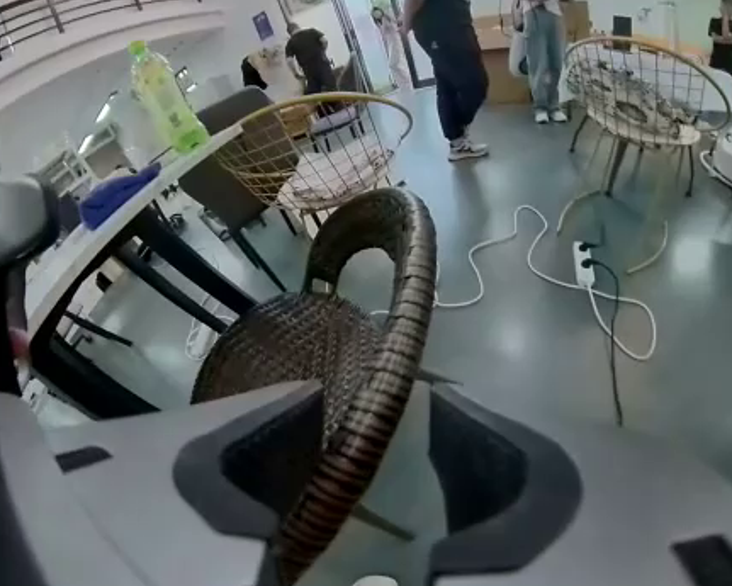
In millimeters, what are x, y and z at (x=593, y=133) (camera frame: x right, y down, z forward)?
(1622, -1083, 1221)

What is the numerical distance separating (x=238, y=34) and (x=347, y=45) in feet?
6.360

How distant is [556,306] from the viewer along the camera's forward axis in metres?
0.714

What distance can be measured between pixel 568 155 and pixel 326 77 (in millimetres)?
3010

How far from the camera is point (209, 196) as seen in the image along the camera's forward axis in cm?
73.3

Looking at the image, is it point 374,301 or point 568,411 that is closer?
point 568,411

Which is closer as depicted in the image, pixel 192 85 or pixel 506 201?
pixel 506 201

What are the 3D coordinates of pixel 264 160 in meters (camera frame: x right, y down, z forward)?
(-0.349, -0.438, 0.764)

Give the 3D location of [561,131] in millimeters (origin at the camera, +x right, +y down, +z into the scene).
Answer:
(1419, -1129, 1346)

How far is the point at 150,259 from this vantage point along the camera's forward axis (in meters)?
2.193

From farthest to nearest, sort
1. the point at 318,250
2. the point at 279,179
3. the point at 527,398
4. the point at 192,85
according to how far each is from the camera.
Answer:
1. the point at 192,85
2. the point at 279,179
3. the point at 527,398
4. the point at 318,250

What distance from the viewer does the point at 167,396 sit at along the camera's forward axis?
100.7 cm

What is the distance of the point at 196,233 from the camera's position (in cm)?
209.0

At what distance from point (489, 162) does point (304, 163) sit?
1165 millimetres

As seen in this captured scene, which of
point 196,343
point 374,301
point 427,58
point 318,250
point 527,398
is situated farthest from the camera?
point 427,58

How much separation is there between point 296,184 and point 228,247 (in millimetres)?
1190

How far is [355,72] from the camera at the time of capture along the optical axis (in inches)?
48.36

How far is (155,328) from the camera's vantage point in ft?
4.518

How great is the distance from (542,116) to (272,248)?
88.97 inches

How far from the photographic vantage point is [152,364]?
118.2 cm

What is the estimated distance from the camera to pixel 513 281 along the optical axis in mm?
827

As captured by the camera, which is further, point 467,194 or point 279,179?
point 467,194

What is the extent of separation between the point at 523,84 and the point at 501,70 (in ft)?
0.877
